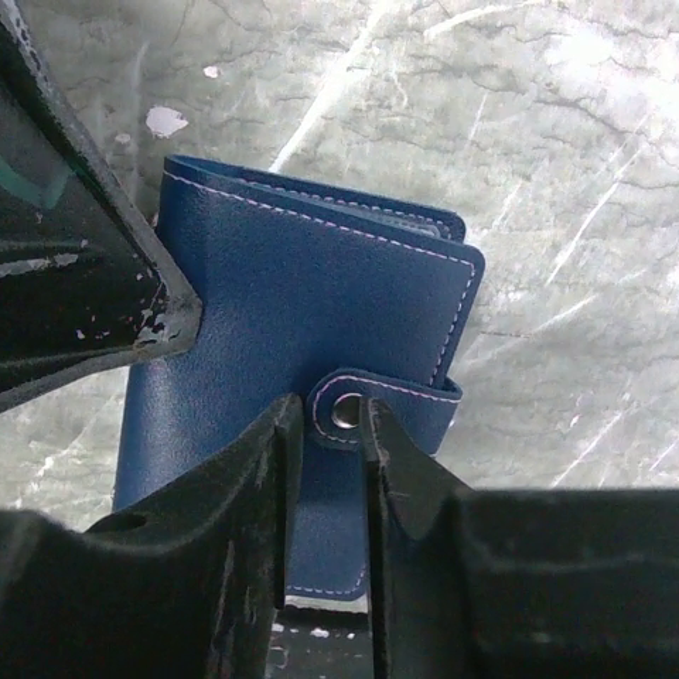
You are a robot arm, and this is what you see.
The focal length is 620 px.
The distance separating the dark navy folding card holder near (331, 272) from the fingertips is 35 mm.
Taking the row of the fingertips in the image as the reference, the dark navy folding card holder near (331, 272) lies above it.
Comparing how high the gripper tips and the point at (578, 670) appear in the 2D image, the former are higher.
